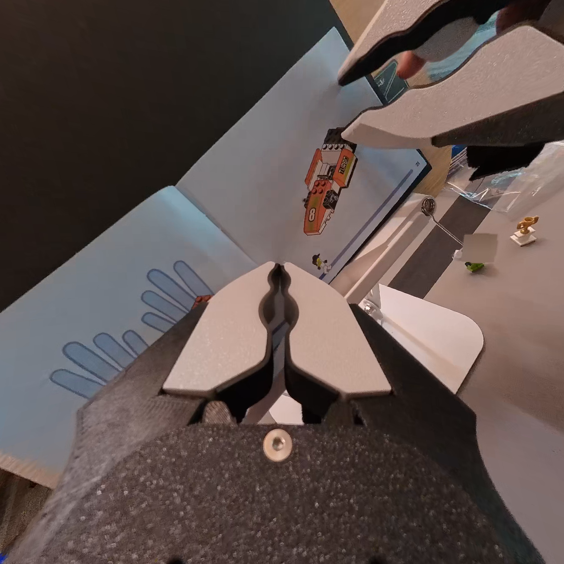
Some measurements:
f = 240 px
**Next, the distance between the open instruction booklet seen at x=213, y=189 and the grey desk seen at x=518, y=320. Give it in cm. Answer in JSON.**
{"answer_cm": 30.9}

**How far from the camera would you say the open instruction booklet seen at x=213, y=189 is (cm)? Answer in JSON.**
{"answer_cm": 12.4}

**Between the grey desk seen at x=518, y=320 and point x=126, y=192, what's closest to the camera? Answer in JSON.**
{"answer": "point x=126, y=192"}

**Using depth, how far is point x=40, y=295 from the white stand seen at x=427, y=345 (cm)? Answer in JSON.**
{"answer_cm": 31.7}

**What's the camera depth reading for the white stand seen at x=427, y=345 (cm)? Answer in JSON.**
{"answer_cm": 26.2}

